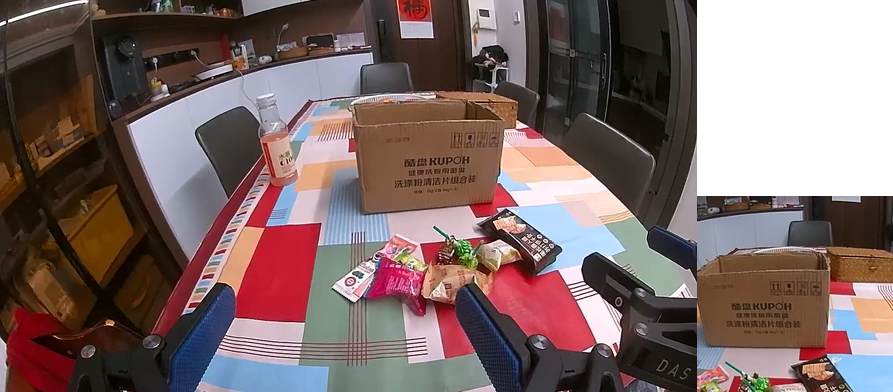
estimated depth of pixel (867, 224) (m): 2.55
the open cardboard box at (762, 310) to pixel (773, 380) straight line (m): 0.12
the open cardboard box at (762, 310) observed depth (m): 0.38
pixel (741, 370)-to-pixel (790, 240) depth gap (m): 1.58
